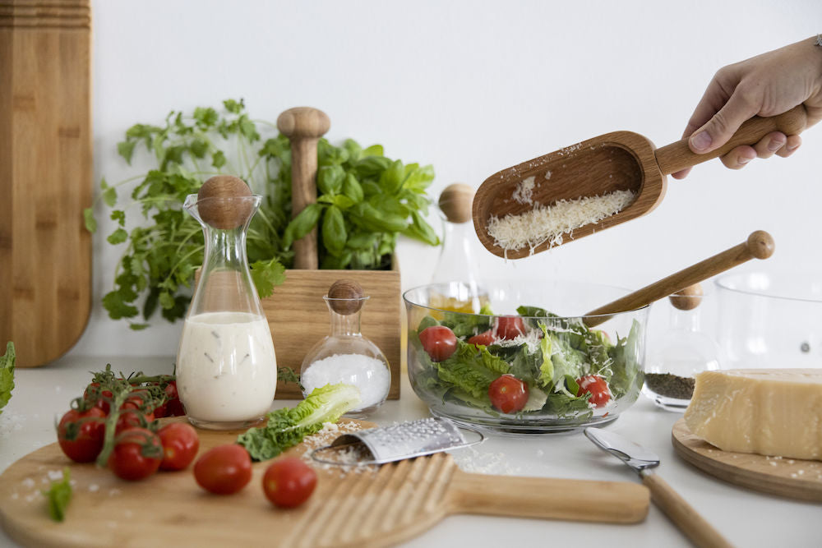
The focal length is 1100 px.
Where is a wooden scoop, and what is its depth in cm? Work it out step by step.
Position in the image: (604, 177)
Endpoints: (473, 214), (804, 117)
Size in pixels = √((804 - 473)² + (214 - 117)²) = 345 px
Real size ≈ 34.5 cm
Depth = focal length × real size / size in pixels = 1100 × 34.5 / 345 = 110.0 cm
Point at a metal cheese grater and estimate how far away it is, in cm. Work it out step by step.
Position in the image: (395, 443)
Endpoints: (311, 454), (479, 431)
Size in pixels = √((479 - 311)² + (454 - 431)²) = 170 px
Real size ≈ 14.8 cm
Depth = focal length × real size / size in pixels = 1100 × 14.8 / 170 = 95.8 cm
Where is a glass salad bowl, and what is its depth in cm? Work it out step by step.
Position in the image: (524, 353)
Endpoints: (408, 345), (641, 363)
Size in pixels = √((641 - 408)² + (363 - 345)²) = 234 px
Real size ≈ 22.6 cm
Depth = focal length × real size / size in pixels = 1100 × 22.6 / 234 = 106.2 cm
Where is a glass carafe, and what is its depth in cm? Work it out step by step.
Position in the image: (226, 320)
Endpoints: (223, 177), (226, 428)
Size in pixels = √((226 - 223)² + (428 - 177)²) = 251 px
Real size ≈ 23.4 cm
Depth = focal length × real size / size in pixels = 1100 × 23.4 / 251 = 102.5 cm
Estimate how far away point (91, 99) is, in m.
1.309
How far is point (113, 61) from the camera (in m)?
1.330
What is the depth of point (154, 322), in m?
1.369
